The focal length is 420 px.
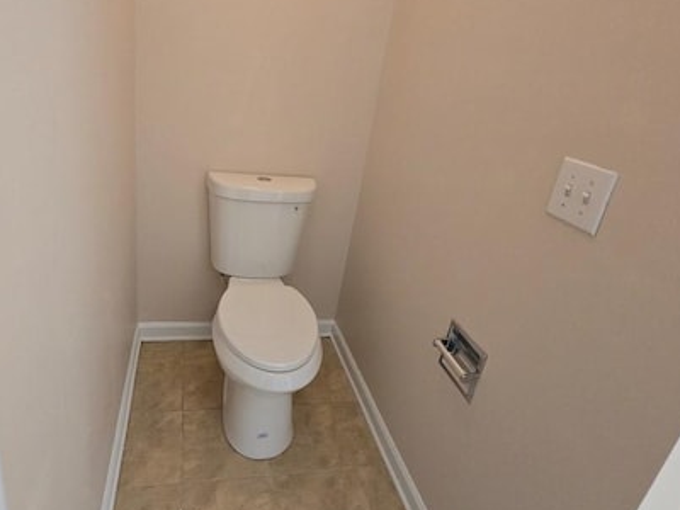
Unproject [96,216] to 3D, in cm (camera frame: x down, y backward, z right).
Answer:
(-9, -91, -58)

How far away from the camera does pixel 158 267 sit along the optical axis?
173cm

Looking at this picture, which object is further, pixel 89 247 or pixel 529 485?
pixel 529 485

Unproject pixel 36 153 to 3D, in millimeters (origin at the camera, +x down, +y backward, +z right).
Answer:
(-144, -524, -435)

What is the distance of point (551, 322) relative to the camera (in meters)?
0.96

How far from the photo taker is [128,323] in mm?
1509

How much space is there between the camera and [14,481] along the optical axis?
1.71 feet

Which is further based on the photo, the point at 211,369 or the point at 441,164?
the point at 211,369

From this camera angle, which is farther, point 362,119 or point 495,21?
point 362,119

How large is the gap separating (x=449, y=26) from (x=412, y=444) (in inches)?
50.4

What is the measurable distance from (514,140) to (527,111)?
0.07 m

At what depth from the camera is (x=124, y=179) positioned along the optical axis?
1.28 m

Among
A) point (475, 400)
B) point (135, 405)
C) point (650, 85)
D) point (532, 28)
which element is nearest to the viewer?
point (650, 85)

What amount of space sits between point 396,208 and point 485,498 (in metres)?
0.84

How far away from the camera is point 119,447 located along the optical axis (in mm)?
1336

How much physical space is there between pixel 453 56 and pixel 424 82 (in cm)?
14

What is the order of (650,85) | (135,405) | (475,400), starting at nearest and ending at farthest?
(650,85) → (475,400) → (135,405)

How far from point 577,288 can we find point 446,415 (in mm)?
566

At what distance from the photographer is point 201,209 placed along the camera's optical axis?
1.65m

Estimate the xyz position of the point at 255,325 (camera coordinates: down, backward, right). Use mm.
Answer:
(223, -1394, -292)

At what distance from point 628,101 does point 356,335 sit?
4.37 ft

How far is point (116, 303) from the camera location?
123 cm

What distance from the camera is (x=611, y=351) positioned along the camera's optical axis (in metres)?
0.85
